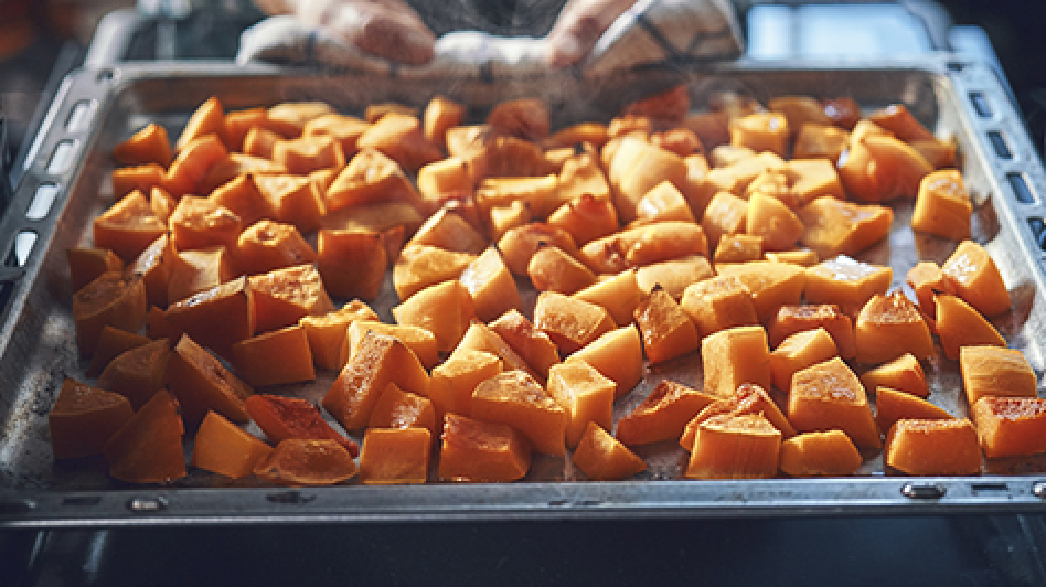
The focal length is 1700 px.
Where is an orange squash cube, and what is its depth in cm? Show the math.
Position in the image: (735, 449)
Endpoints: (689, 455), (780, 442)
Apparent span = √((780 − 689)² + (455 − 442)²) = 92 px
True span ≈ 3.4 cm
Depth = focal length × true span ÷ apparent span = 1700 × 3.4 ÷ 92 = 62.8 cm
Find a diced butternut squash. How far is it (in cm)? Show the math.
Position in the image: (307, 464)
Endpoints: (257, 466), (356, 462)
Apparent span = √((356 − 257)² + (466 − 462)²) = 99 px
True span ≈ 3.7 cm
Depth = focal length × true span ÷ apparent span = 1700 × 3.7 ÷ 99 = 63.5 cm
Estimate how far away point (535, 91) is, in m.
0.871
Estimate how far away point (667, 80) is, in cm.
87.3
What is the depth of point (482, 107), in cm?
87.5
